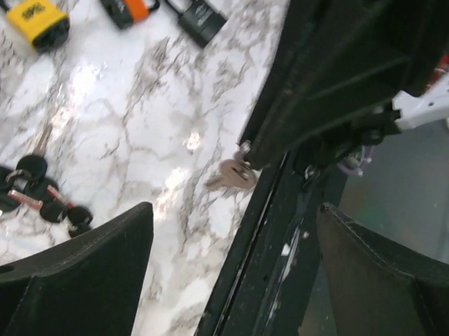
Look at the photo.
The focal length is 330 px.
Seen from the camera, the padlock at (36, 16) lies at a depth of 324 millimetres.
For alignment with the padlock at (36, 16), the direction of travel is left.
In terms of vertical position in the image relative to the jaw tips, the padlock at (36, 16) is further up.
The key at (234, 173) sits 18 millimetres from the gripper's fingertips.
